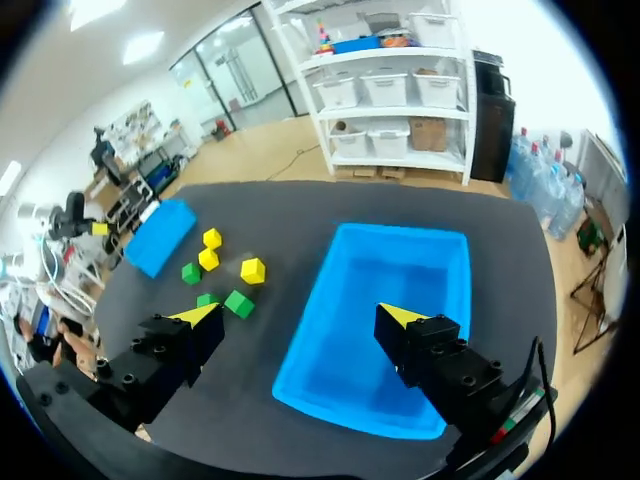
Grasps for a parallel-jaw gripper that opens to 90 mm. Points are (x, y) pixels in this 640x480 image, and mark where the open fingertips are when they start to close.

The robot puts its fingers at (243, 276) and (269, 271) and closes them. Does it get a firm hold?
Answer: Yes

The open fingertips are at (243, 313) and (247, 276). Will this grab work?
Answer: No

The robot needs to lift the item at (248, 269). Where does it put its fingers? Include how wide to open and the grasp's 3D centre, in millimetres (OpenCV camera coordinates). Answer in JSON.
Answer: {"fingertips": [[257, 291], [259, 257]], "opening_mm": 70, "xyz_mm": [-84, 68, 352]}

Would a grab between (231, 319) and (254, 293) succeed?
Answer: Yes

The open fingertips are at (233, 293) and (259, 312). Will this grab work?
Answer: Yes

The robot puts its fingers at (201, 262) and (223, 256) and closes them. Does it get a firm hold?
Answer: Yes

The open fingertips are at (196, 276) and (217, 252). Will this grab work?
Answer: No

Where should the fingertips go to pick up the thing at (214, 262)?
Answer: [[202, 268], [221, 255]]

